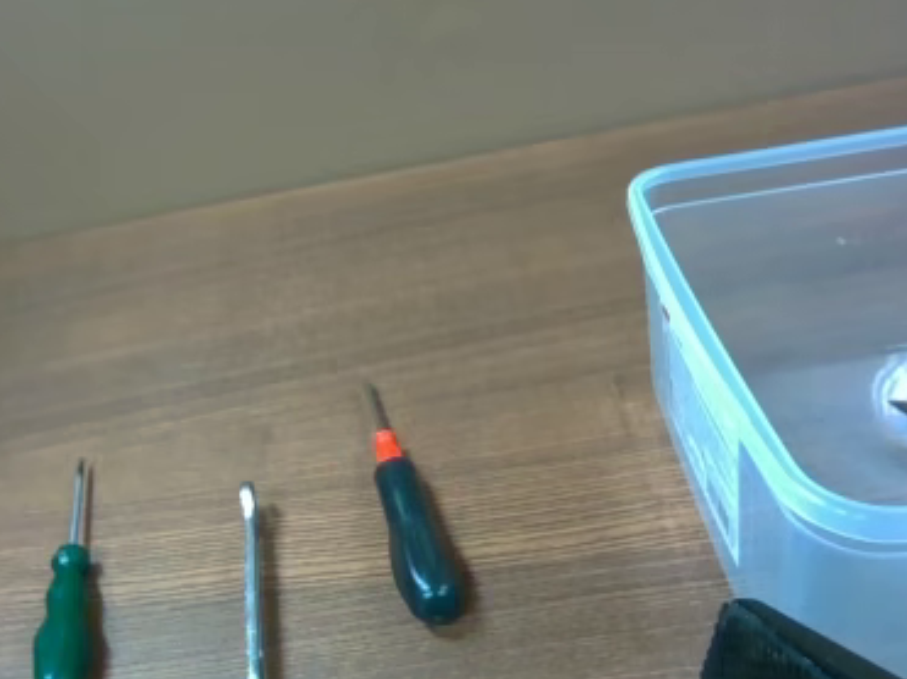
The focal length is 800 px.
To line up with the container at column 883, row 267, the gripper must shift right.
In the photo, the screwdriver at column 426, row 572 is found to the right of the gripper.
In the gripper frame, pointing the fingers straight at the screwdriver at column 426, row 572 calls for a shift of 3.1 centimetres to the right and 11.7 centimetres down.
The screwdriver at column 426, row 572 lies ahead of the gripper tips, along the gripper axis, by 14.5 centimetres.
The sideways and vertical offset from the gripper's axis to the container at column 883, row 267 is 21.7 centimetres to the right and 3.4 centimetres down.
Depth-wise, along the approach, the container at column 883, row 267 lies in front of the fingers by 22.7 centimetres.
